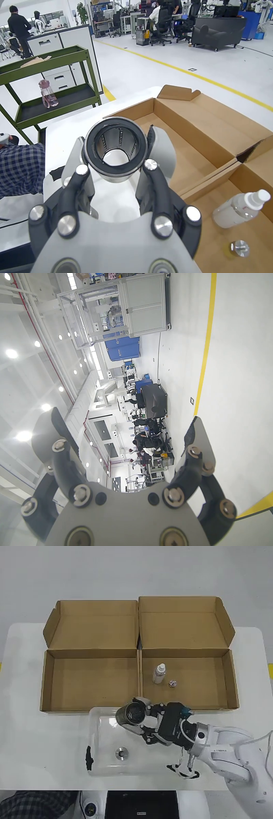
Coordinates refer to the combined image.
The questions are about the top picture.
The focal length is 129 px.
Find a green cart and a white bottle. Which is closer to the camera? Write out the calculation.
Green cart: pixel (33, 107), depth ≈ 110.8 cm
White bottle: pixel (238, 210), depth ≈ 18.2 cm
Comparison: 18.2 < 110.8
Answer: white bottle
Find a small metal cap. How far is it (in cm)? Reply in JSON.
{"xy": [240, 247], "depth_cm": 18.0}
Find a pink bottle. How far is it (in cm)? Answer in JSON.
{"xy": [48, 94], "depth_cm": 103.4}
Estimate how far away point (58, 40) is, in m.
1.486
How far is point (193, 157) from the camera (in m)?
0.359
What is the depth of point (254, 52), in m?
2.531
